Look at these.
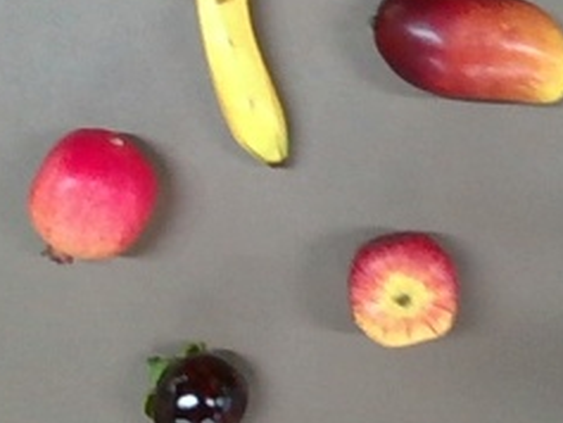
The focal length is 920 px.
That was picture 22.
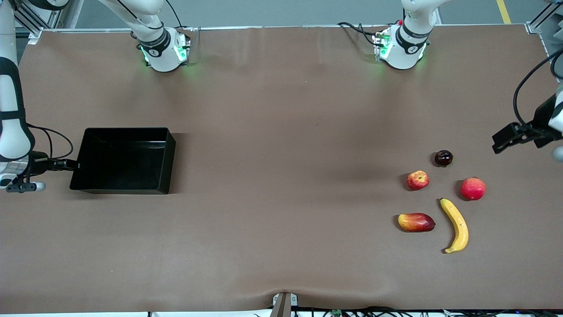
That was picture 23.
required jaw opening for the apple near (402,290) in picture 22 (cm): 6.5
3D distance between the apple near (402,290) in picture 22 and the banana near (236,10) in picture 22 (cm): 19.4
